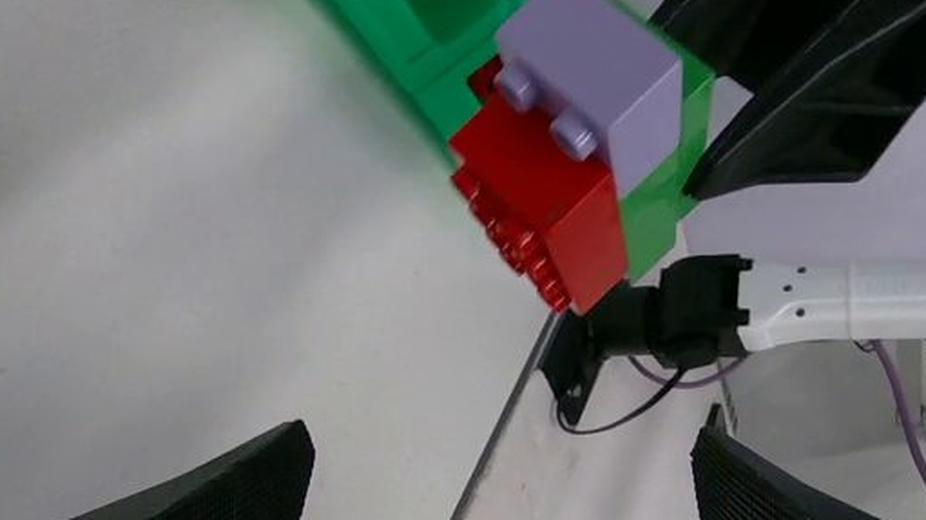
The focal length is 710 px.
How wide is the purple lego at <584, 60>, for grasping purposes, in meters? I'd estimate 0.024 m.
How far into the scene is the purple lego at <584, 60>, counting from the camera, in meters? That's 0.126 m.
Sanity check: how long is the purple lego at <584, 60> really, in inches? It's 1.6 in long.
